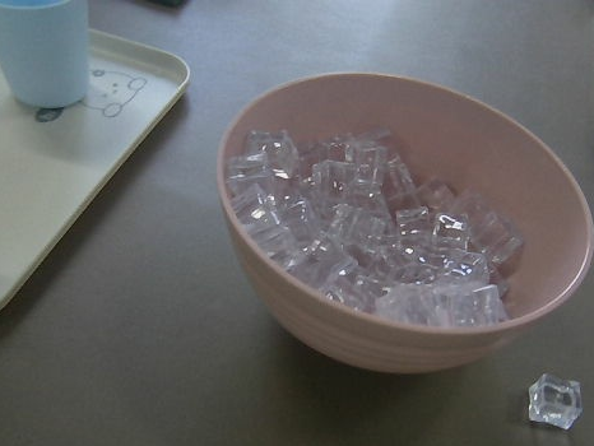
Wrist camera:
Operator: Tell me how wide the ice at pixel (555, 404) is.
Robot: 3.1 centimetres.
